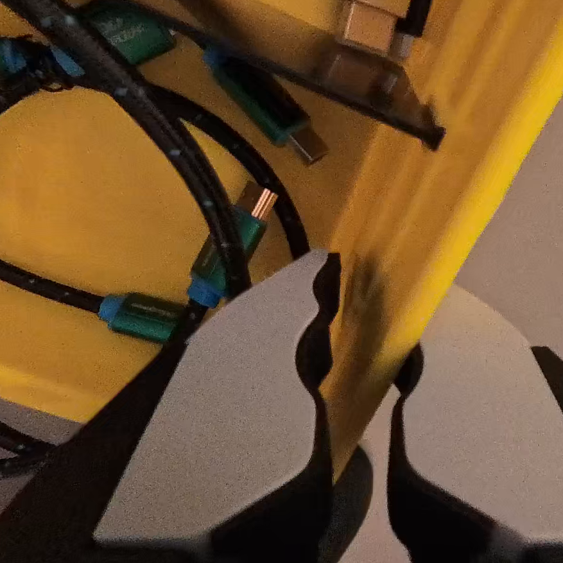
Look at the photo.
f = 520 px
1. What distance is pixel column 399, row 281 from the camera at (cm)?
Approximately 10.3 centimeters.
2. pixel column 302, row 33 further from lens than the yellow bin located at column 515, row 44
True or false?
True
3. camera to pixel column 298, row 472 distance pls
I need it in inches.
Approximately 2.8 inches.
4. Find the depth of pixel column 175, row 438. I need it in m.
Depth: 0.081 meters.
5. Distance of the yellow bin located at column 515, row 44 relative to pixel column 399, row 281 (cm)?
Roughly 4.7 centimeters.
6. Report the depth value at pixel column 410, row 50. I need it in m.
Estimated at 0.151 meters.
